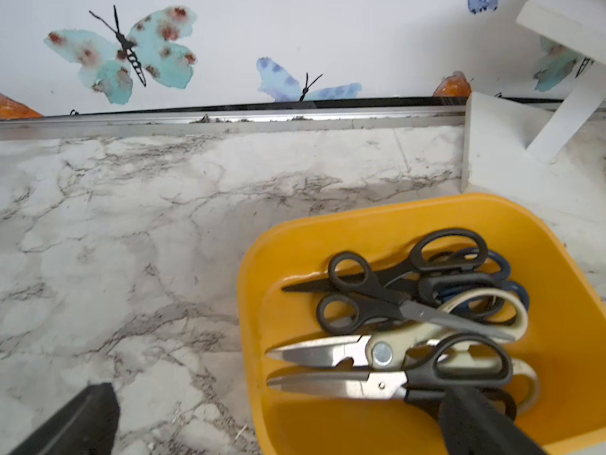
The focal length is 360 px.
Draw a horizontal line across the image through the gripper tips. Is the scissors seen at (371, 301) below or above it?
The scissors seen at (371, 301) appears above the gripper tips in the image.
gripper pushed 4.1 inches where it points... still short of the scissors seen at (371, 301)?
Yes.
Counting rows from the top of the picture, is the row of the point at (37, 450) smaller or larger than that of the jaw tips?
The row number is larger for the point at (37, 450).
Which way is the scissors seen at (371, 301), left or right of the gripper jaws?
For the scissors seen at (371, 301), it's right.
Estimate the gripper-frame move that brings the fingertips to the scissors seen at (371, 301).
Move the gripper 2.9 inches right, 4.3 inches down and 6.3 inches forward.
